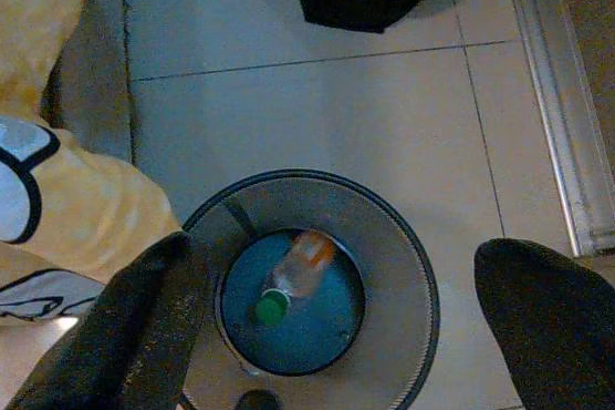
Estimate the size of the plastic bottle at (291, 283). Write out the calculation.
Real size ≈ 15.0 cm
Edge pixels: (261, 324), (326, 236)
Size in pixels = √((326 - 261)² + (324 - 236)²) = 109 px
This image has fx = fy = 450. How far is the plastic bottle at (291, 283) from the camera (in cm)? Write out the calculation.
Distance = focal length × real size / size in pixels = 450 × 15.0 / 109 = 61.9 cm
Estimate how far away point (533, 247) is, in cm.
8.9
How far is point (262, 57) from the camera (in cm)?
72.2
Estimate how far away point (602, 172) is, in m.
0.670
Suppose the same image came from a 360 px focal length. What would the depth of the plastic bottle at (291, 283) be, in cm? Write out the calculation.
Distance = focal length × real size / size in pixels = 360 × 15.0 / 109 = 49.5 cm
